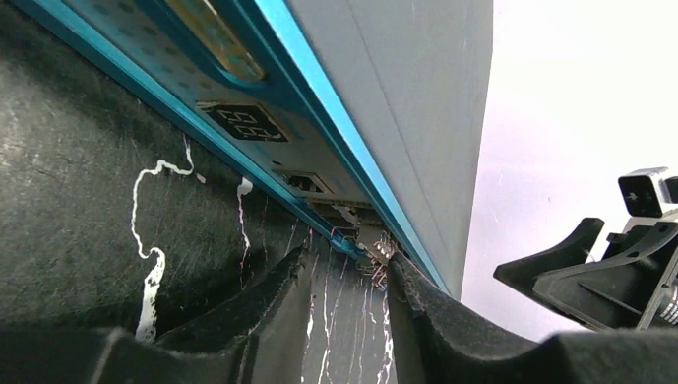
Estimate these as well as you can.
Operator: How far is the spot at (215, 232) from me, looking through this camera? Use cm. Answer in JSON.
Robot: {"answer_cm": 11.6}
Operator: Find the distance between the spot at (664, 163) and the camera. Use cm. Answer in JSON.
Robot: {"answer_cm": 71.4}
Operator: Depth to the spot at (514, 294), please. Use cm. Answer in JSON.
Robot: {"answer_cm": 77.7}
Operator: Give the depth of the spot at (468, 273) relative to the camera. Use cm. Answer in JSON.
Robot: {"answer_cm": 81.2}
